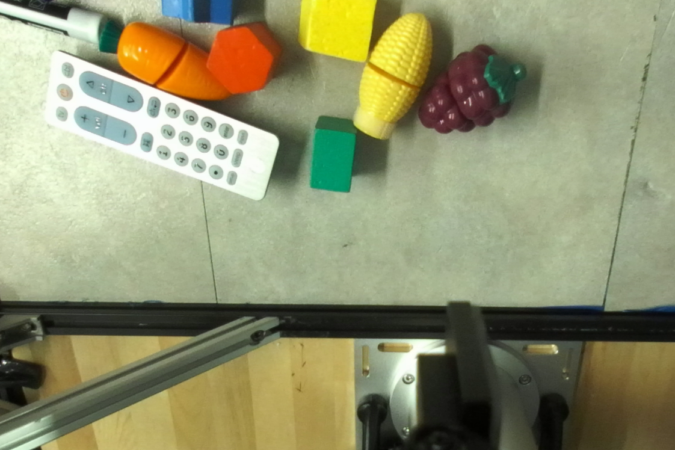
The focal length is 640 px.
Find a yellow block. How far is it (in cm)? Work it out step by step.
Position in the image: (337, 8)
Opposite edges: (300, 14), (372, 25)
Size in the image = √((372 - 300)² + (25 - 14)²) = 73 px
True size ≈ 4.5 cm
Depth = focal length × true size / size in the image = 640 × 4.5 / 73 = 39.5 cm
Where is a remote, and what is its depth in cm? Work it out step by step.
Position in the image: (112, 109)
Opposite edges: (49, 85), (271, 170)
Size in the image = √((271 - 49)² + (170 - 85)²) = 238 px
True size ≈ 14.9 cm
Depth = focal length × true size / size in the image = 640 × 14.9 / 238 = 40.1 cm
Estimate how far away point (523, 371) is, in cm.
53.1
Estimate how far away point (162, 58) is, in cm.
39.4
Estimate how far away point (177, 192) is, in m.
0.467
